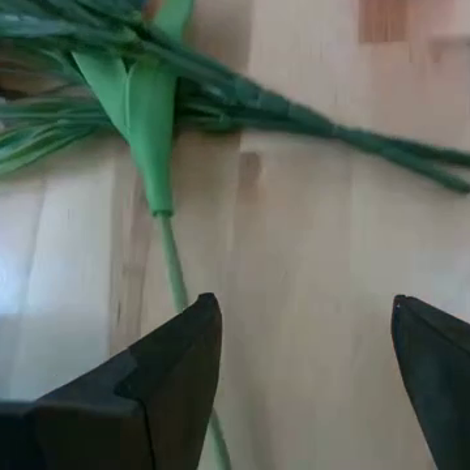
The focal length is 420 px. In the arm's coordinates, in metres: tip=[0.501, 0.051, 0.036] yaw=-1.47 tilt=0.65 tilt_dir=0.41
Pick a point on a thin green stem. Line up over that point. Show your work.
Thin green stem: pixel (175, 282)
Spot straight below the gripper: (325, 322)
Offset right in the picture ~ -0.055 m
Offset up in the picture ~ 0.016 m
Picture right, in the arm's axes = (cos(yaw), sin(yaw)) = (cos(-1.47), sin(-1.47)) = (0.101, -0.995)
Picture up, in the arm's axes = (-sin(yaw), cos(yaw)) = (0.995, 0.101)
Move = offset right * picture right + offset up * picture up = -0.055 * (0.101, -0.995) + 0.016 * (0.995, 0.101) = (0.010, 0.056) m
Goal = tip + move = (0.501, 0.051) + (0.010, 0.056) = (0.511, 0.107) m
Length of the move = sqrt(0.010**2 + 0.056**2) = 0.057 m
Lined up already (within 0.02 m)? 0.057 >= 0.02, so no
